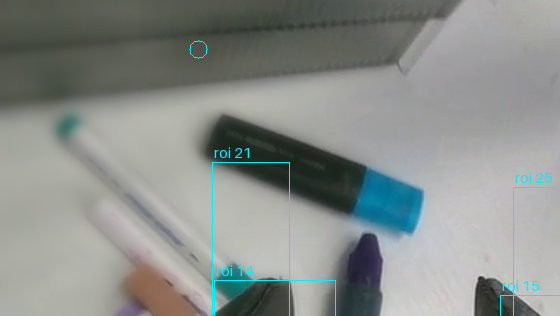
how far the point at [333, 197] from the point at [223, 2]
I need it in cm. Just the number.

9.7

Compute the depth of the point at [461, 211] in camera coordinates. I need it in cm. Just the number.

31.4

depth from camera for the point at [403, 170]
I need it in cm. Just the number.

31.6

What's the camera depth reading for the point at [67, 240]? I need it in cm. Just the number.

26.3

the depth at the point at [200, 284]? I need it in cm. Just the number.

25.8

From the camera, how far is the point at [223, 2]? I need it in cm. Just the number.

25.4

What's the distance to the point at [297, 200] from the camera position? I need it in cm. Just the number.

29.4

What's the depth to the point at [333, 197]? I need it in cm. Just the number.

28.7

